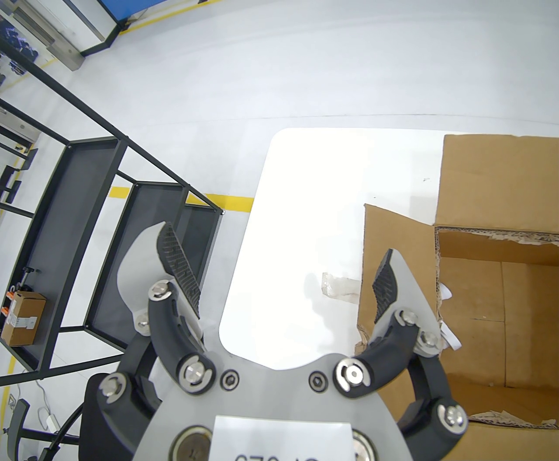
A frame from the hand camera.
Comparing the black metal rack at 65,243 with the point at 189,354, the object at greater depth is the black metal rack at 65,243.
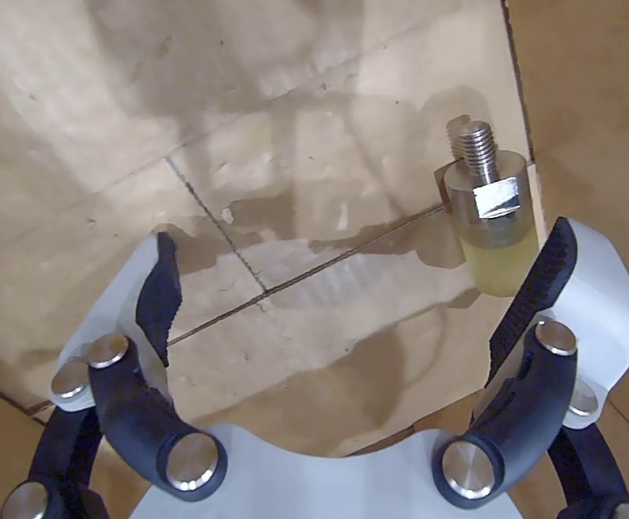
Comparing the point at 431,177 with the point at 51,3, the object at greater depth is the point at 431,177.
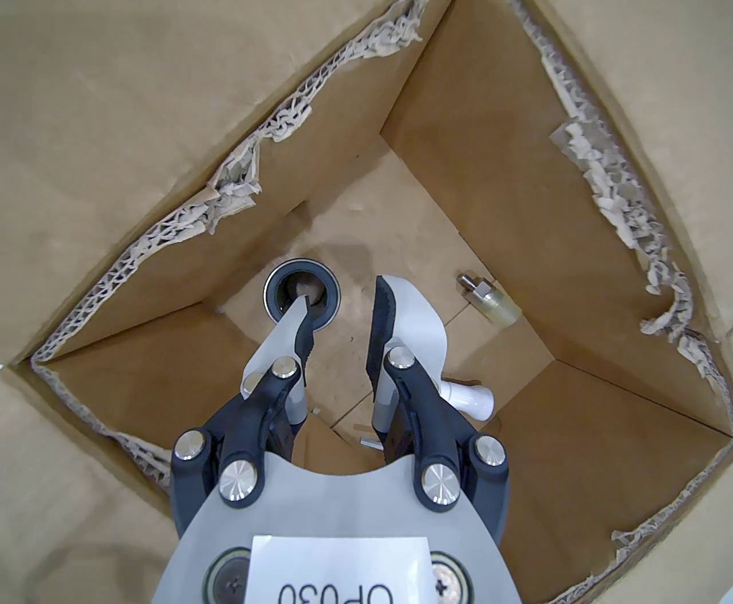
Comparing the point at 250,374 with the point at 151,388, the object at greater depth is the point at 151,388.
